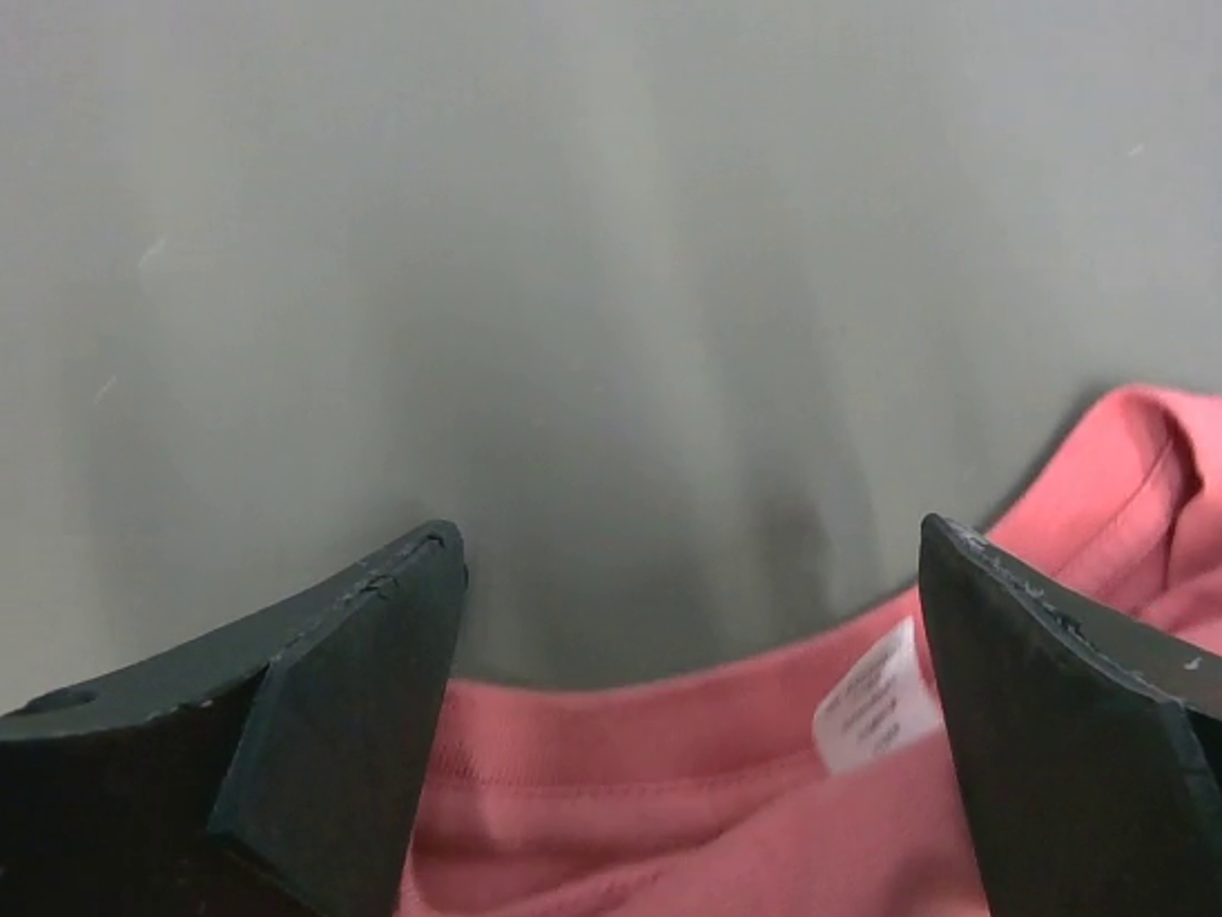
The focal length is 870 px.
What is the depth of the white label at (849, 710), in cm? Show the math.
Physical size: about 2.2 cm
Edge pixels: (812, 729), (920, 675)
Apparent size = sqrt((920 - 812)^2 + (729 - 675)^2) = 121 px
Distance = focal length * physical size / apparent size = 870 * 2.2 / 121 = 15.8 cm
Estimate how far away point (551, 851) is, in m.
0.141
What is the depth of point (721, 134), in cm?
17.8
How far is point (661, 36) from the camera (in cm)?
17.8
